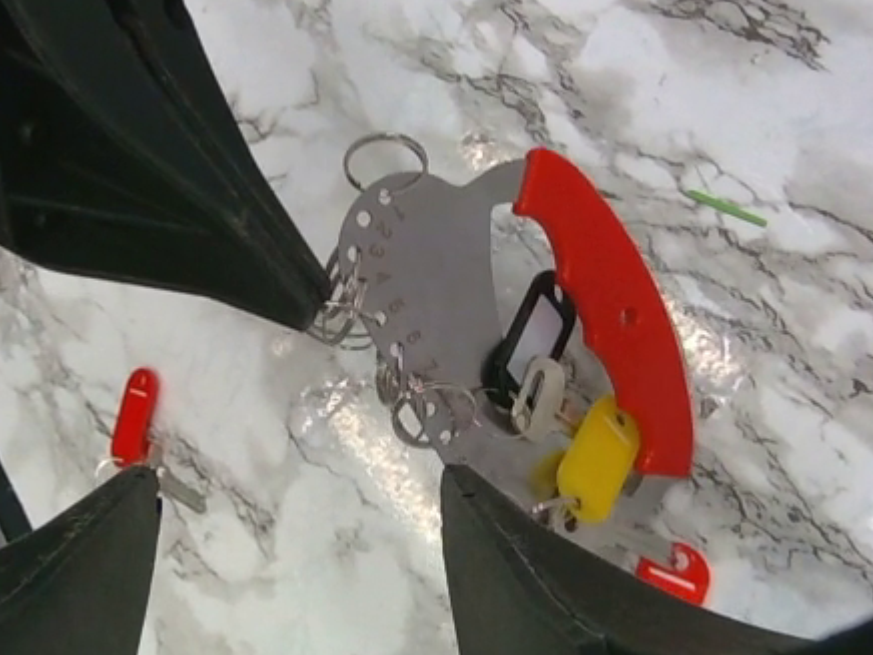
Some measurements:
For a person standing where the camera is and facing the same way, which hand, right or left, is nearer to the red curved handle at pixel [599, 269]?
right
Is a small rightward camera yaw a good way to centre the yellow-headed key at pixel [595, 465]?
yes
With y pointing up, when moving the mouse from the black key tag at pixel [543, 325] to the yellow-headed key at pixel [595, 465], is the vertical offset negative or positive?
negative
